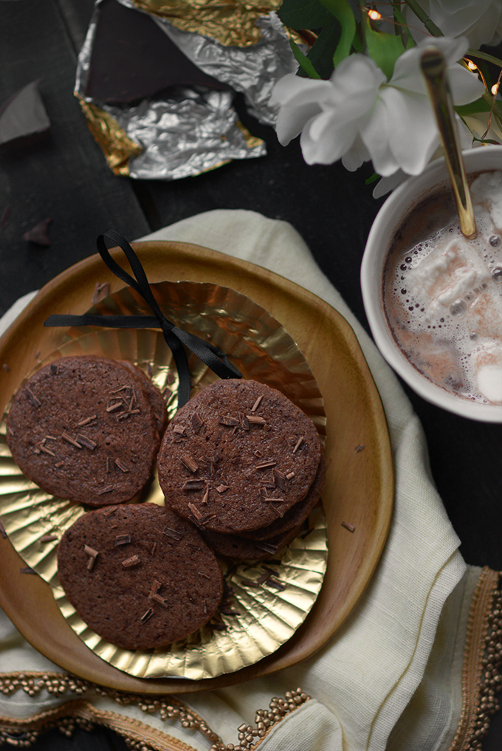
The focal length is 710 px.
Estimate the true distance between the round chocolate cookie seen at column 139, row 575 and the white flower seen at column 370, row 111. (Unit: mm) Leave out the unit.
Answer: 198
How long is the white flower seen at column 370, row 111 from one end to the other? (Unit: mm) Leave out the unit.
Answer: 64
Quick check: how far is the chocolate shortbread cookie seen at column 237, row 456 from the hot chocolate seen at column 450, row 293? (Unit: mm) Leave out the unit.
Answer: 105
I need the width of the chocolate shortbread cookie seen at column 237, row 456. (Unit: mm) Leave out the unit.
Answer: 66
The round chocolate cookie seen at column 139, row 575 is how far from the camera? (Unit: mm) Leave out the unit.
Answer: 294
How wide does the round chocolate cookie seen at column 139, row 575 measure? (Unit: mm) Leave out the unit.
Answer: 70
